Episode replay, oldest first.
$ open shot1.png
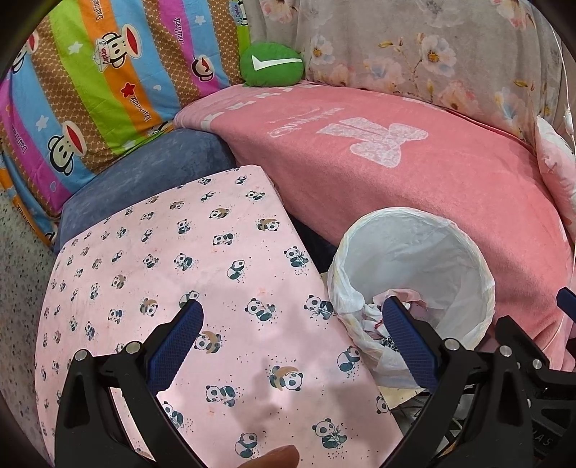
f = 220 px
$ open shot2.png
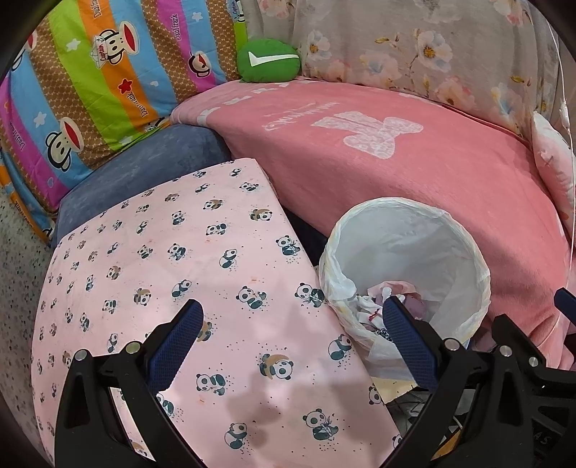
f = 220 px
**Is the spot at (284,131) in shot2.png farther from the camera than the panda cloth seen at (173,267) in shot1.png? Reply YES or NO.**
YES.

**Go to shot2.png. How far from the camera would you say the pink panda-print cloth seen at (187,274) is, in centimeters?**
28.0 centimeters.

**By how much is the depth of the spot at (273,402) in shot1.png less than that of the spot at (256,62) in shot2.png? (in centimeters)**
70.8 centimeters.

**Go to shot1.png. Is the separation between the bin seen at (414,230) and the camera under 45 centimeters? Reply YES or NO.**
YES.

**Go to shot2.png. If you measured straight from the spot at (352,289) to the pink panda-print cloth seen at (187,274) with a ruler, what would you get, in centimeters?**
21.7 centimeters.

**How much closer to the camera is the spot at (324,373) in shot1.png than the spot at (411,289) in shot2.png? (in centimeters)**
20.4 centimeters.

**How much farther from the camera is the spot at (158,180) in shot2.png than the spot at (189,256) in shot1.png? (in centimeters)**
28.4 centimeters.

